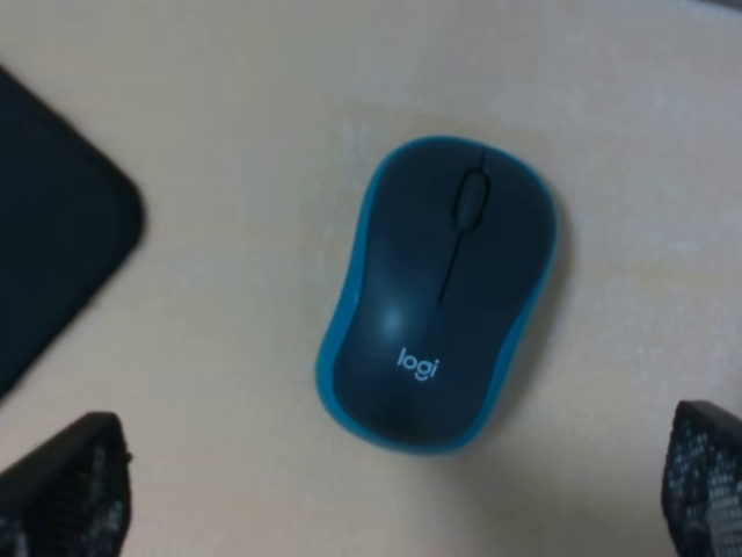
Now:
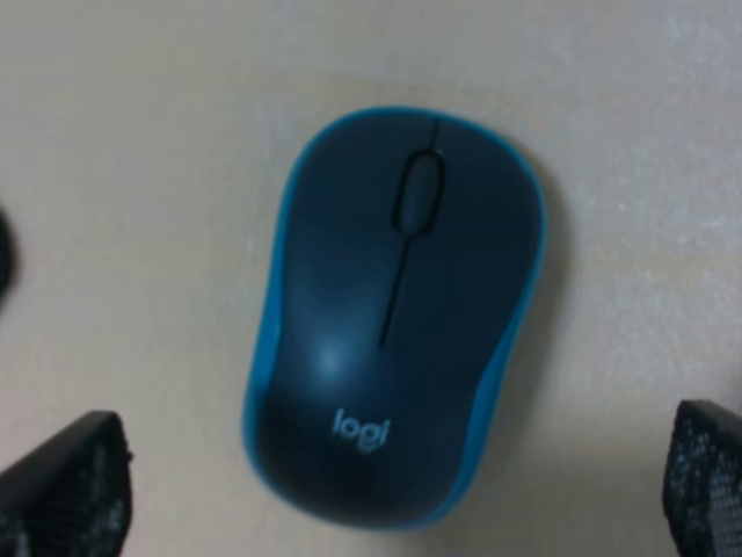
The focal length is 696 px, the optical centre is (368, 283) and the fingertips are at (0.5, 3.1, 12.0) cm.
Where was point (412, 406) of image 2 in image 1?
[456, 351]
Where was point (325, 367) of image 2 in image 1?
[395, 315]
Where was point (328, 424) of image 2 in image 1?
[394, 357]
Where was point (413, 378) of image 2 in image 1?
[459, 330]
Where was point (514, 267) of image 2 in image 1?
[534, 259]
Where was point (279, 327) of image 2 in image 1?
[360, 287]
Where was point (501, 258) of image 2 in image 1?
[526, 251]
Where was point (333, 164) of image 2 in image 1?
[407, 173]
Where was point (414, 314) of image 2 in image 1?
[463, 284]
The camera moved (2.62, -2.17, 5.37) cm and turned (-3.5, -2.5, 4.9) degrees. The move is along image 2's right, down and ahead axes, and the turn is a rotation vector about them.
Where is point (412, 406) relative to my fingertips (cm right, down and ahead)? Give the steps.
Match in image 1: (456, 351)
Lens distortion: small
With the camera's turn undone = (456, 351) rotated by (3.5, 2.5, -4.9) degrees = (490, 300)
Parallax in y = 300 − 406 = -106 px
Pixels from centre = 300 − 283 = 17 px
Depth = (focal length × move down − pixels from centre × move ahead) ÷ parallax = (696 × (-2.17) − 17 × 5.37) ÷ (-106) = (-1510.32 − 91.29) ÷ (-106) = -1601.61 ÷ (-106) = 15.1 cm
Right of the camera = (x − centre x) × depth ÷ focal length = (412 − 368) × 15.1 ÷ 696 = 1.0 cm
Down from the camera = (y − centre y) × depth ÷ focal length = (406 − 283) × 15.1 ÷ 696 = 2.7 cm
From the fingertips = (right, down, depth) − fingertips = (1.0, 2.7, 15.1) − (0.5, 3.1, 12.0) = (0.5, -0.4, 3.1) cm
Would closing now pinch that exact spot? no
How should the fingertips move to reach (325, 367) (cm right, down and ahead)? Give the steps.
Match in image 1: (395, 315)
Lens distortion: small
With the camera's turn undone = (395, 315) rotated by (3.5, 2.5, -4.9) degrees = (426, 269)
Parallax in x = 426 − 325 = 101 px
Pixels from centre = 426 − 368 = 58 px
Depth = (focal length × move right − pixels from centre × move ahead) ÷ parallax = (696 × 2.62 − 58 × 5.37) ÷ 101 = (1823.52 − 311.46) ÷ 101 = 1512.06 ÷ 101 = 15.0 cm
Right of the camera = (x − centre x) × depth ÷ focal length = (325 − 368) × 15.0 ÷ 696 = -0.9 cm
Down from the camera = (y − centre y) × depth ÷ focal length = (367 − 283) × 15.0 ÷ 696 = 1.8 cm
From the fingertips = (right, down, depth) − fingertips = (-0.9, 1.8, 15.0) − (0.5, 3.1, 12.0) = (-1.4, -1.3, 3.0) cm
Would closing now pinch that exact spot? no
